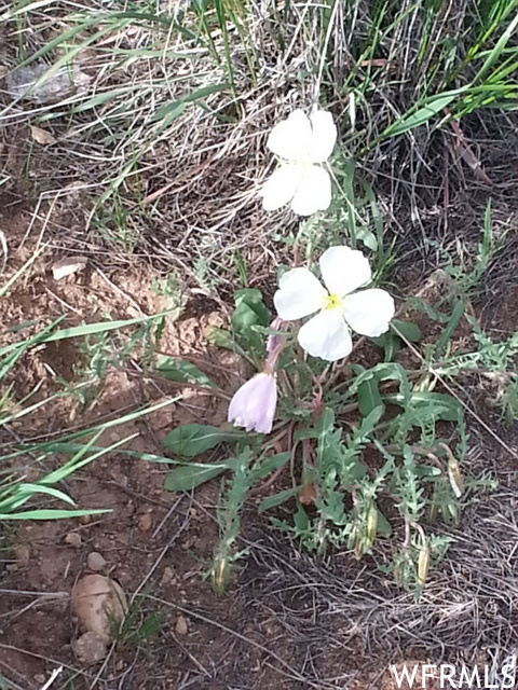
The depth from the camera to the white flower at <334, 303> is 693 millimeters.
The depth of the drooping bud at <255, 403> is 710 millimeters.
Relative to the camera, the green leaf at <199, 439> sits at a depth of 761 millimeters.
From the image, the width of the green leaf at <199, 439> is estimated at 19 millimeters.
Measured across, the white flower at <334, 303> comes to 65 millimeters.
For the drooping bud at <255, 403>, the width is 25 millimeters.
